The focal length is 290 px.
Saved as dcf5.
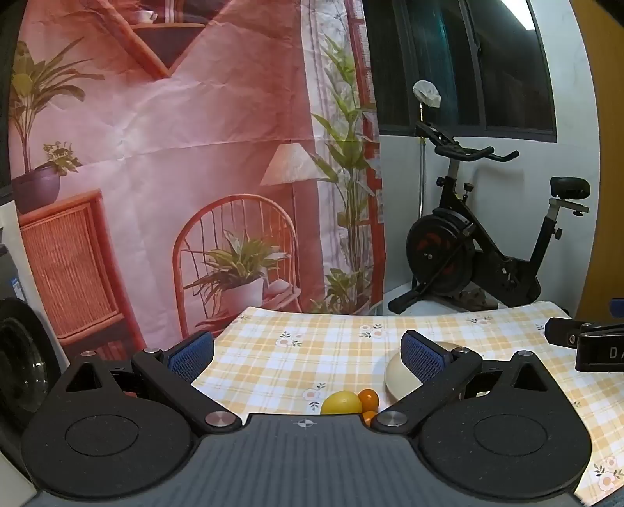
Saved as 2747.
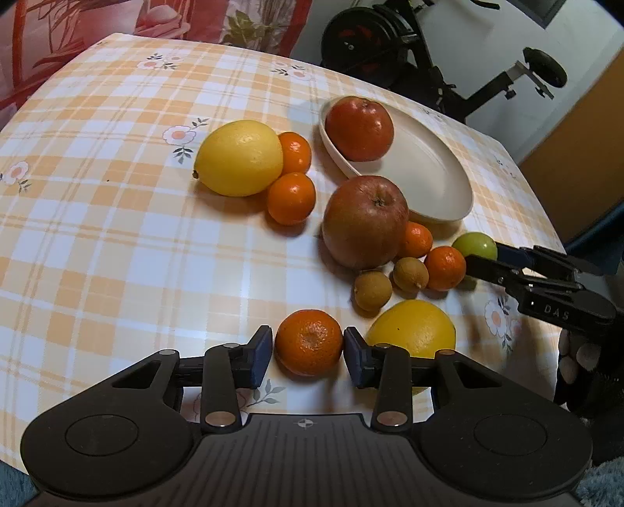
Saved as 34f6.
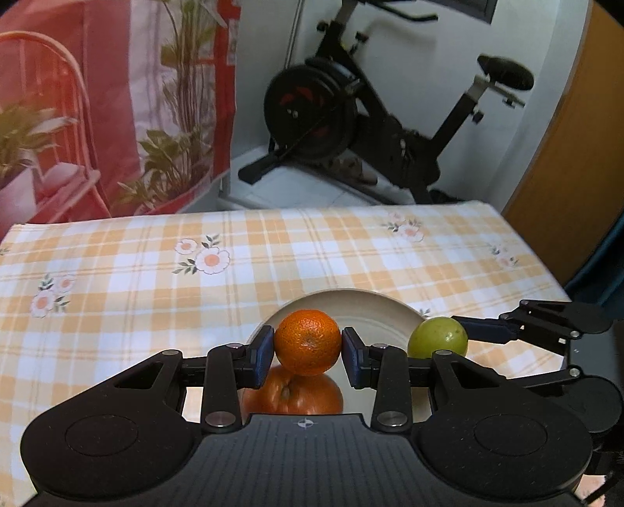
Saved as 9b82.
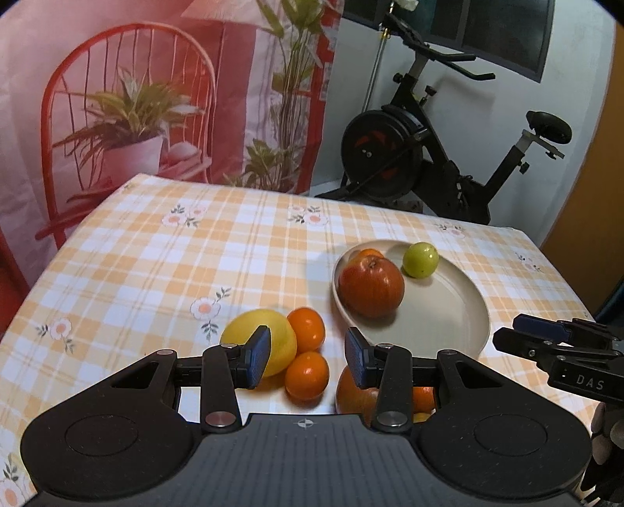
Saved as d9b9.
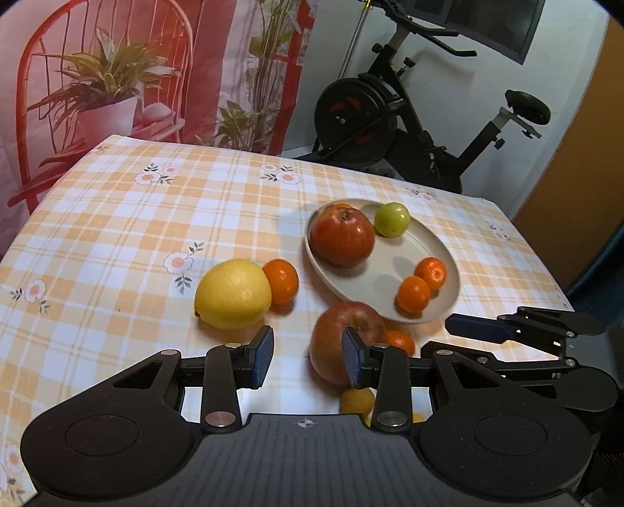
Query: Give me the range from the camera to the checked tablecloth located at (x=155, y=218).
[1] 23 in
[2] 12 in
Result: [2]
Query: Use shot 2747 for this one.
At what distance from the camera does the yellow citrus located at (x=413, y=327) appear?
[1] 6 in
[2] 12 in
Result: [1]
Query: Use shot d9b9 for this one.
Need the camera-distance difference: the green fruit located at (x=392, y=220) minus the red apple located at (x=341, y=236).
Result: 3 in.
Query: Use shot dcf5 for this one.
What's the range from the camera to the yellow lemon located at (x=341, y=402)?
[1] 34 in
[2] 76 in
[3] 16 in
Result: [3]
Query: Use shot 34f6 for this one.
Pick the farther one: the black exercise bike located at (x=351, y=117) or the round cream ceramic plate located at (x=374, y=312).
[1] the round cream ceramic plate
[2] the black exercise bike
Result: [2]
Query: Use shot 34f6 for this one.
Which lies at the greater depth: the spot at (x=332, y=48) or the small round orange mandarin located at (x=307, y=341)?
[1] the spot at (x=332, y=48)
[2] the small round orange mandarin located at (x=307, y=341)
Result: [1]
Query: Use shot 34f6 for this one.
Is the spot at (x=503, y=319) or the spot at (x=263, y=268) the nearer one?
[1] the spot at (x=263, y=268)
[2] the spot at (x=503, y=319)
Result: [2]
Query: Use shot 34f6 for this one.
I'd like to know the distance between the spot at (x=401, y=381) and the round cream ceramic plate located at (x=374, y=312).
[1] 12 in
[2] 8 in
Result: [2]
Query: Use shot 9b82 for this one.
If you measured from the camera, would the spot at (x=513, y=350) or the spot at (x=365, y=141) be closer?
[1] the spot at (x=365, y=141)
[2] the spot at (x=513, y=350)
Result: [2]
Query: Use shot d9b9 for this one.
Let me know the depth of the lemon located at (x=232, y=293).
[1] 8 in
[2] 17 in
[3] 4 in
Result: [1]
